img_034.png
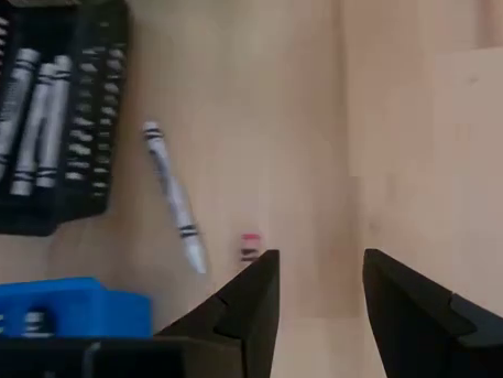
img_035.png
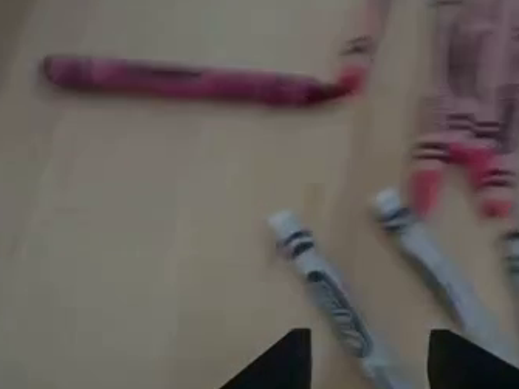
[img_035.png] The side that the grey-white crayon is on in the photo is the right.
